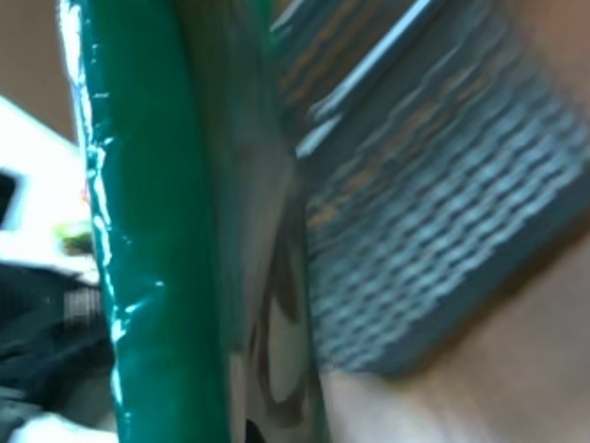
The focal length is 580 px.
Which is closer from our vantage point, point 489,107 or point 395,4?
point 489,107

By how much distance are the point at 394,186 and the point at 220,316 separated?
44.3 centimetres

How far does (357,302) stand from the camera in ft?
1.822

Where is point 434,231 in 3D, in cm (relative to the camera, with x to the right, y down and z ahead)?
(12.2, 0.9, 53.4)

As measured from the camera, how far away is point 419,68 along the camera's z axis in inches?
17.60

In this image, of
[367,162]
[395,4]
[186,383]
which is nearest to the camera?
[186,383]

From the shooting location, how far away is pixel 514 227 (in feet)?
1.836

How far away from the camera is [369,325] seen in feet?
1.893

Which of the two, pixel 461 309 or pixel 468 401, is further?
pixel 461 309

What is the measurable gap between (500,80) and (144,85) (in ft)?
1.521

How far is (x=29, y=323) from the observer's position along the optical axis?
0.914 feet

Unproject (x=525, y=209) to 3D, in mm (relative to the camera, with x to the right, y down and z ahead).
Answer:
(205, -10, 552)

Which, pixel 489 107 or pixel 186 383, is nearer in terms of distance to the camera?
pixel 186 383

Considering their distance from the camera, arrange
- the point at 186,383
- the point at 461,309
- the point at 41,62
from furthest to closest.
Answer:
1. the point at 41,62
2. the point at 461,309
3. the point at 186,383

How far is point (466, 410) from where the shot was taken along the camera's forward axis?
0.549 metres

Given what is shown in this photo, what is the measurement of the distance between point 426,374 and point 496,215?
181 millimetres

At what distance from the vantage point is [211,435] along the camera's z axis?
6.0cm

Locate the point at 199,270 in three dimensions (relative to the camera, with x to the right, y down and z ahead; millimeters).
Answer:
(-11, 5, 63)

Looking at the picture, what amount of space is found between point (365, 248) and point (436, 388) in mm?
173

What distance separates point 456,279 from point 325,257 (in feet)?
0.465

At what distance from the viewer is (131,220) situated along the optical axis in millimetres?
62

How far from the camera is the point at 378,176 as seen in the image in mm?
486

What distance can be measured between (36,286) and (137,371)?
0.255m
